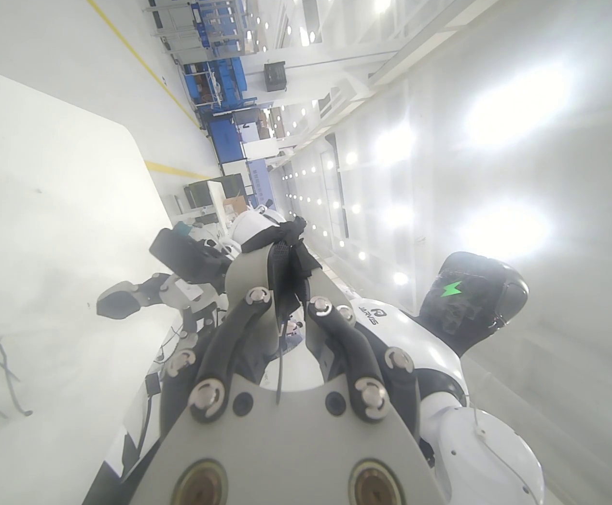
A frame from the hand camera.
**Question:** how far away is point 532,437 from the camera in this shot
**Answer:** That's 350 cm.

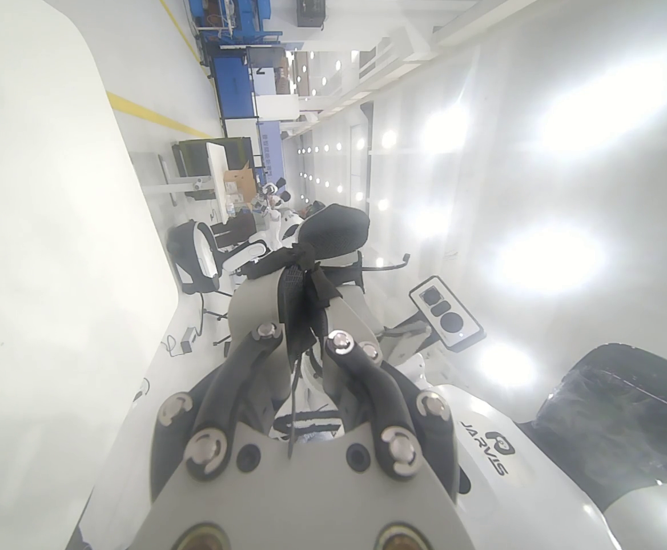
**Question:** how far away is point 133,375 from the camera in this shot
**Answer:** That's 43 cm.

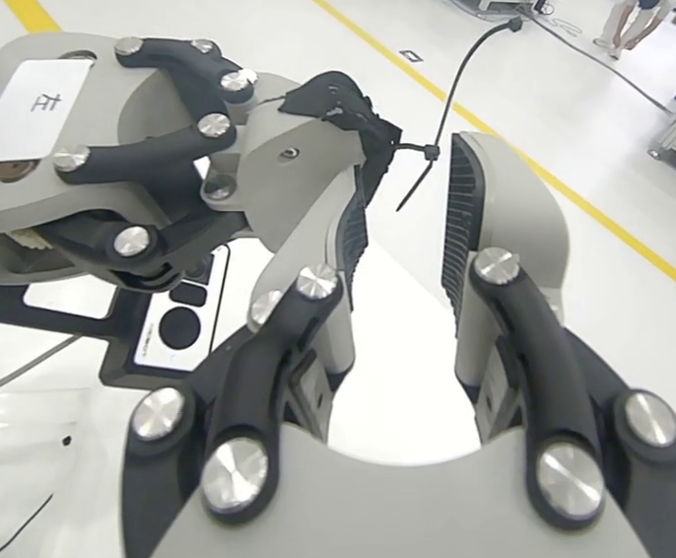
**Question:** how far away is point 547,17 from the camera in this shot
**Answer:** That's 361 cm.

